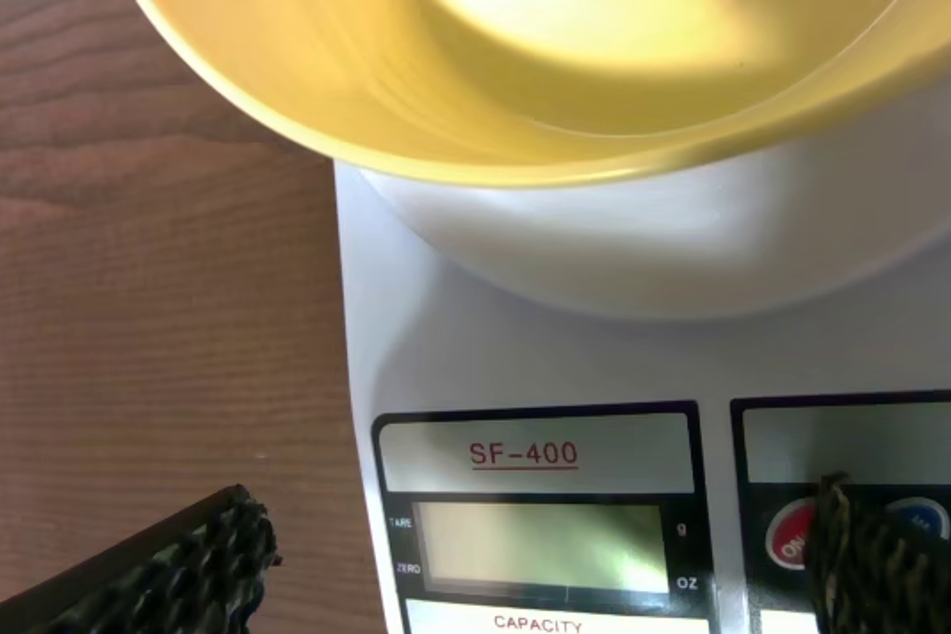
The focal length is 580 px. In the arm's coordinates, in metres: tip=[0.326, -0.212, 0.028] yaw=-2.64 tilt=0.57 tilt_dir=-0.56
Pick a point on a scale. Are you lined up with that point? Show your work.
Scale: pixel (595, 453)
Where the gripper would land: (560, 499)
Offset right in the image ≈ 0.006 m
Offset up in the image ≈ 0.009 m
Image right, in the arm's axes = (cos(yaw), sin(yaw)) = (cos(-2.64), sin(-2.64)) = (-0.877, -0.481)
Image up, in the arm's axes = (-sin(yaw), cos(yaw)) = (0.481, -0.877)
Move = offset right * image right + offset up * image up = 0.006 * (-0.877, -0.481) + 0.009 * (0.481, -0.877) = (-0.001, -0.011) m
New position = tip + move = (0.326, -0.212) + (-0.001, -0.011) = (0.325, -0.223) m
Length of the move = sqrt((-0.001)^2 + (-0.011)^2) = 0.011 m
Lined up (within 0.02 m)? 0.011 < 0.02, so yes
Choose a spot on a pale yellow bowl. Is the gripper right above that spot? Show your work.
Pale yellow bowl: pixel (465, 91)
Where the gripper would land: (560, 499)
Offset right in the image ≈ -0.011 m
Offset up in the image ≈ 0.071 m
Image right, in the arm's axes = (cos(yaw), sin(yaw)) = (cos(-2.64), sin(-2.64)) = (-0.877, -0.481)
Image up, in the arm's axes = (-sin(yaw), cos(yaw)) = (0.481, -0.877)
Move = offset right * image right + offset up * image up = -0.011 * (-0.877, -0.481) + 0.071 * (0.481, -0.877) = (0.044, -0.057) m
New position = tip + move = (0.326, -0.212) + (0.044, -0.057) = (0.370, -0.269) m
Length of the move = sqrt(0.044^2 + (-0.057)^2) = 0.072 m
Lined up (within 0.02 m)? 0.072 >= 0.02, so no
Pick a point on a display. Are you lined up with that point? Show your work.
Display: pixel (495, 545)
Where the gripper would land: (560, 499)
Offset right in the image ≈ -0.014 m
Offset up in the image ≈ -0.012 m
Image right, in the arm's axes = (cos(yaw), sin(yaw)) = (cos(-2.64), sin(-2.64)) = (-0.877, -0.481)
Image up, in the arm's axes = (-sin(yaw), cos(yaw)) = (0.481, -0.877)
Move = offset right * image right + offset up * image up = -0.014 * (-0.877, -0.481) + (-0.012) * (0.481, -0.877) = (0.007, 0.017) m
New position = tip + move = (0.326, -0.212) + (0.007, 0.017) = (0.333, -0.195) m
Length of the move = sqrt(0.007^2 + 0.017^2) = 0.018 m
Lined up (within 0.02 m)? 0.018 < 0.02, so yes
